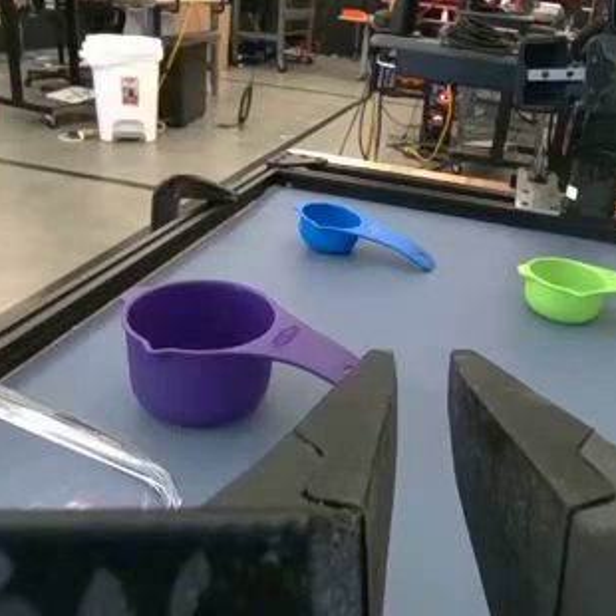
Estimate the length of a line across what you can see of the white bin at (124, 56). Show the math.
Physical size ≈ 36.7 cm
Edge pixels: (94, 87), (157, 87)
Size in pixels = 157 − 94 = 63 px
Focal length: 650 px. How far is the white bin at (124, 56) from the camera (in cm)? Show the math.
Distance = focal length × physical size ÷ size in pixels = 650 × 36.7 ÷ 63 = 378.7 cm
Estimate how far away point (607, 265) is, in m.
0.642
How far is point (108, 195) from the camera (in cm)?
304.6
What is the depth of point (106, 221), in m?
2.771
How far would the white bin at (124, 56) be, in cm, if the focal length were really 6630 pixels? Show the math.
Distance = focal length × physical size ÷ size in pixels = 6630 × 36.7 ÷ 63 = 3862.2 cm
